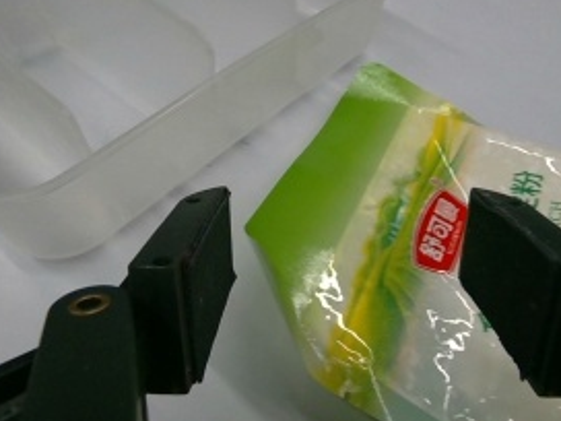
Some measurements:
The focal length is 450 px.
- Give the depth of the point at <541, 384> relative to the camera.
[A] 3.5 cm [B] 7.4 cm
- [B]
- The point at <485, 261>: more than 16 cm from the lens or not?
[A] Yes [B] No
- [B]
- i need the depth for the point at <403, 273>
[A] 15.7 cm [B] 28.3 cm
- [A]
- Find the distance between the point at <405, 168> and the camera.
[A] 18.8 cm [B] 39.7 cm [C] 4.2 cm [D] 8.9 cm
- [A]
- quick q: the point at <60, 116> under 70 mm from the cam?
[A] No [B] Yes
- [A]
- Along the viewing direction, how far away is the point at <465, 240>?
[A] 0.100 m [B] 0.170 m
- [A]
